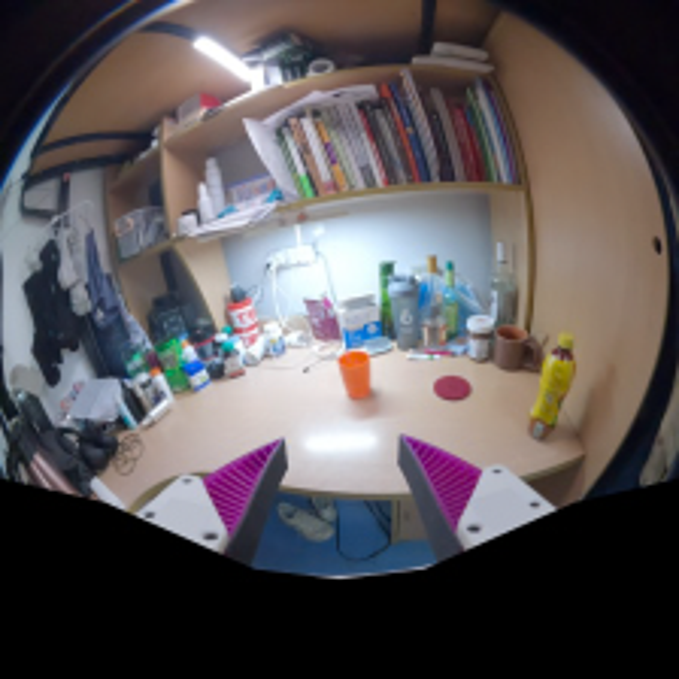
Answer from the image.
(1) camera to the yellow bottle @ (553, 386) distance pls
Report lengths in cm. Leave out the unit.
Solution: 33.1
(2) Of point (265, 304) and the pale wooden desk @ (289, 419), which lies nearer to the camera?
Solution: pale wooden desk @ (289, 419)
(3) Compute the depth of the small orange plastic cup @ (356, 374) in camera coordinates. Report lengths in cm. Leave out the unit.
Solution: 58.9
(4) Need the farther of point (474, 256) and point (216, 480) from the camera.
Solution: point (474, 256)
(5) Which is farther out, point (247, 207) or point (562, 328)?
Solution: point (247, 207)
